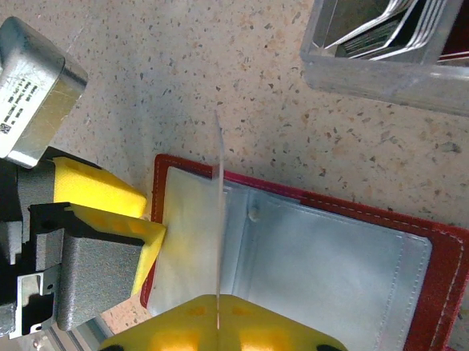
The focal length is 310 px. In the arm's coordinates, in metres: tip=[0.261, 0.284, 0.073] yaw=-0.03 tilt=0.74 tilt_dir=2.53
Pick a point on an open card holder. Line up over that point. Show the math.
Open card holder: pixel (317, 256)
Going straight down, the gripper lands at: (295, 265)
Gap right in the image ≈ 0.009 m
Gap up in the image ≈ 0.005 m
Image right, in the arm's axes = (cos(yaw), sin(yaw)) = (cos(-0.03), sin(-0.03)) = (1.000, -0.030)
Image up, in the arm's axes = (-sin(yaw), cos(yaw)) = (0.030, 1.000)
Move = gap right × image right + gap up × image up = 0.009 × (1.000, -0.030) + 0.005 × (0.030, 1.000) = (0.009, 0.005) m
Goal = tip + move = (0.261, 0.284) + (0.009, 0.005) = (0.270, 0.289) m
Distance to move = √(0.009² + 0.005²) = 0.010 m
Lined up already (within 0.02 m)? 0.010 < 0.02, so yes
